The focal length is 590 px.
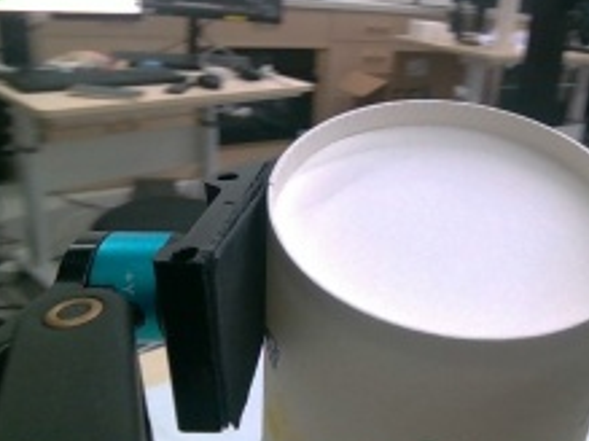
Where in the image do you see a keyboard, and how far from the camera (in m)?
(103,79), 1.590 m

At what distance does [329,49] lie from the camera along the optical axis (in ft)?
9.647

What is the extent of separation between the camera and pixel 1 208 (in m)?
2.449

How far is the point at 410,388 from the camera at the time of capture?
7.3cm

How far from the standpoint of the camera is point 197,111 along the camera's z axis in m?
2.088

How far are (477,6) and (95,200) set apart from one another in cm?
207.6

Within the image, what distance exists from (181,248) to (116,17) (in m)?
1.817

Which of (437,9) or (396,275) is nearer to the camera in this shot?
(396,275)

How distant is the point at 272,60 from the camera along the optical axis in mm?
2832

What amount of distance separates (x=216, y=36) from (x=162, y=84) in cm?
110.7

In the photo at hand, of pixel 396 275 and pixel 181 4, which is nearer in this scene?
pixel 396 275

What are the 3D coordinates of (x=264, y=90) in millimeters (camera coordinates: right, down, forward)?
(-78, -375, 1693)

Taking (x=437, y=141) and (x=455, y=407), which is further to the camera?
(x=437, y=141)

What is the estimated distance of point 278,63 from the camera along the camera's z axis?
284.8 cm

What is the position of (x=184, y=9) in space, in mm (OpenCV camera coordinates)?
(-336, -662, 1869)

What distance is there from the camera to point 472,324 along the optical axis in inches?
2.80

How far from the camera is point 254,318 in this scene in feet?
0.294

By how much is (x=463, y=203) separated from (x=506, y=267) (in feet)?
0.046
